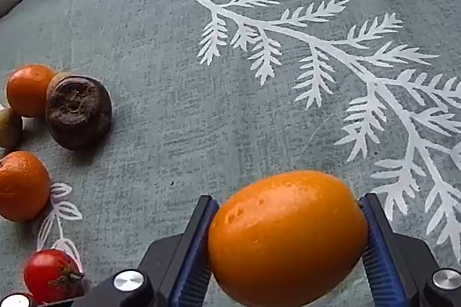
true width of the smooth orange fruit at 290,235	4 cm
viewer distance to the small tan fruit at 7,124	22 cm
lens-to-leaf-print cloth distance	20 cm
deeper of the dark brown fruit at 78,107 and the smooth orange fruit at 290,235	The dark brown fruit
